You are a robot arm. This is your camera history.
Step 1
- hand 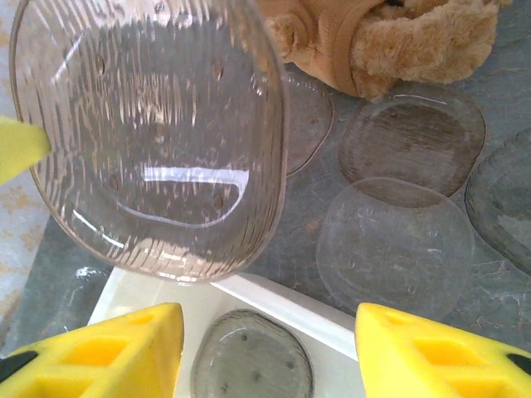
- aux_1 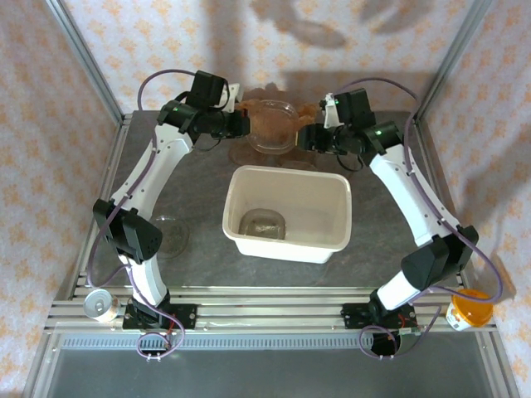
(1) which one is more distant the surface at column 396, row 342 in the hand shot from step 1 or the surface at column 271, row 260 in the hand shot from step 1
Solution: The surface at column 271, row 260 in the hand shot from step 1
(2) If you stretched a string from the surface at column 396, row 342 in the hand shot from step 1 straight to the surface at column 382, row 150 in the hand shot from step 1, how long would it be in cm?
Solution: 34.3cm
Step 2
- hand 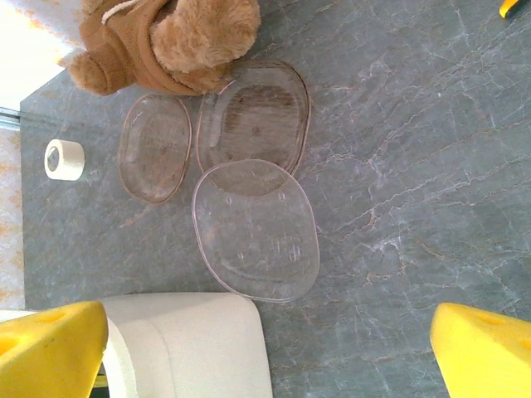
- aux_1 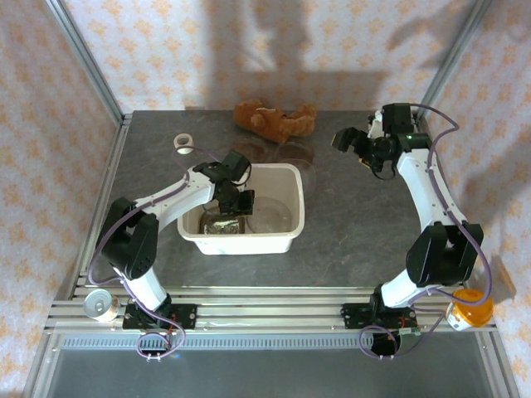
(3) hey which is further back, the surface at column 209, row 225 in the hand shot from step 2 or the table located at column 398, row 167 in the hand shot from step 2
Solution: The surface at column 209, row 225 in the hand shot from step 2
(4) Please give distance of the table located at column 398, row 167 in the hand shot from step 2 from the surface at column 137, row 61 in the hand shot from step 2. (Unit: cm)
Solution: 28.1cm
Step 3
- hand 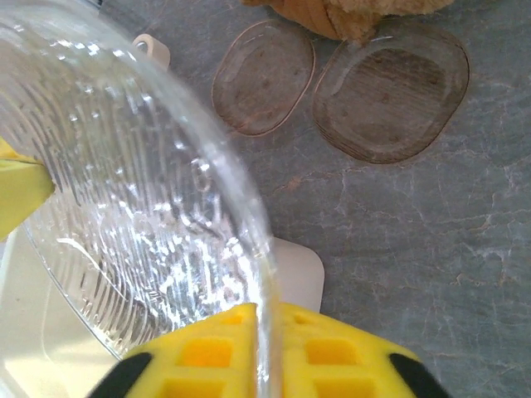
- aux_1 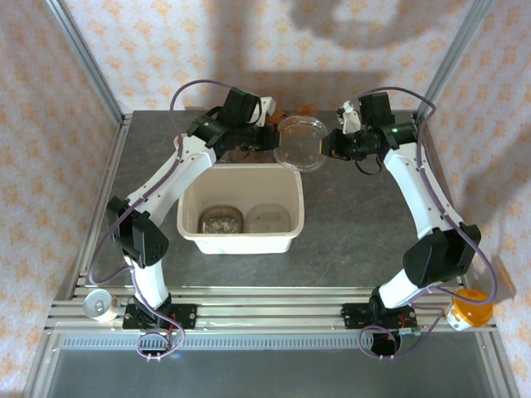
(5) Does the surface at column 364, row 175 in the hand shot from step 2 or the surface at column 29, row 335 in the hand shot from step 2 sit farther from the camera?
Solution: The surface at column 364, row 175 in the hand shot from step 2
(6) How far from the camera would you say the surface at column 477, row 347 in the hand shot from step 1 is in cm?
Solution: 6.6cm
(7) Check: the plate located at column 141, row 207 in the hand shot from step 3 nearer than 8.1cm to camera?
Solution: No
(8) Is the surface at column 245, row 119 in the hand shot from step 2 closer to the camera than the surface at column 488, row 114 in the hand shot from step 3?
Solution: No
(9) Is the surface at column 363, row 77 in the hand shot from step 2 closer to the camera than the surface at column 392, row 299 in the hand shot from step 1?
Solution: Yes
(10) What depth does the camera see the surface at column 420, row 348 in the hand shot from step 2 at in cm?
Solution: 26.2cm
